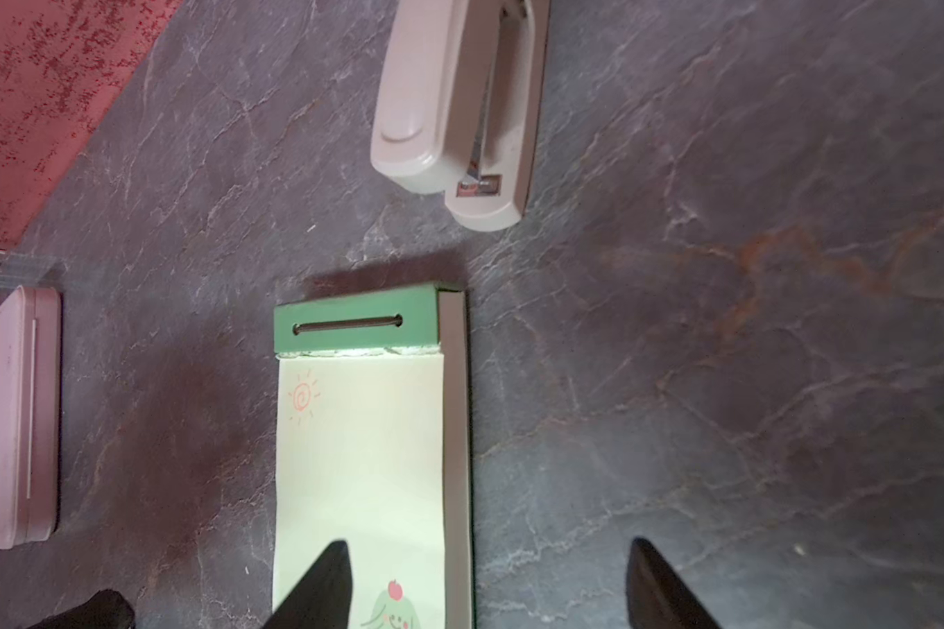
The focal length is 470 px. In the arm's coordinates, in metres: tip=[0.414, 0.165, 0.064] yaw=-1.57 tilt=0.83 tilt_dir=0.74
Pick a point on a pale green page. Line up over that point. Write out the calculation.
Pale green page: pixel (358, 407)
Going straight down, the gripper lands at: (589, 507)
Gap right in the image ≈ -0.084 m
Gap up in the image ≈ 0.023 m
Image right, in the arm's axes = (cos(yaw), sin(yaw)) = (cos(-1.57), sin(-1.57)) = (0.001, -1.000)
Image up, in the arm's axes = (-sin(yaw), cos(yaw)) = (1.000, 0.001)
Move = gap right × image right + gap up × image up = -0.084 × (0.001, -1.000) + 0.023 × (1.000, 0.001) = (0.023, 0.084) m
New position = tip + move = (0.414, 0.165) + (0.023, 0.084) = (0.437, 0.249) m
Length of the move = √(0.023² + 0.084²) = 0.087 m
Already lined up (within 0.02 m)? 0.087 ≥ 0.02, so no
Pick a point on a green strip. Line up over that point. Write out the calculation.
Green strip: pixel (413, 303)
Going straight down, the gripper lands at: (589, 507)
Gap right in the image ≈ -0.053 m
Gap up in the image ≈ 0.057 m
Image right, in the arm's axes = (cos(yaw), sin(yaw)) = (cos(-1.57), sin(-1.57)) = (0.001, -1.000)
Image up, in the arm's axes = (-sin(yaw), cos(yaw)) = (1.000, 0.001)
Move = gap right × image right + gap up × image up = -0.053 × (0.001, -1.000) + 0.057 × (1.000, 0.001) = (0.057, 0.053) m
New position = tip + move = (0.414, 0.165) + (0.057, 0.053) = (0.471, 0.218) m
Length of the move = √(0.057² + 0.053²) = 0.078 m
Already lined up (within 0.02 m)? 0.078 ≥ 0.02, so no
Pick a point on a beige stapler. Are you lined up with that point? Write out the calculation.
Beige stapler: pixel (459, 86)
Going straight down, the gripper lands at: (589, 507)
Gap right in the image ≈ -0.015 m
Gap up in the image ≈ 0.106 m
Image right, in the arm's axes = (cos(yaw), sin(yaw)) = (cos(-1.57), sin(-1.57)) = (0.001, -1.000)
Image up, in the arm's axes = (-sin(yaw), cos(yaw)) = (1.000, 0.001)
Move = gap right × image right + gap up × image up = -0.015 × (0.001, -1.000) + 0.106 × (1.000, 0.001) = (0.106, 0.015) m
New position = tip + move = (0.414, 0.165) + (0.106, 0.015) = (0.520, 0.180) m
Length of the move = √(0.106² + 0.015²) = 0.107 m
Lined up (within 0.02 m)? 0.107 ≥ 0.02, so no
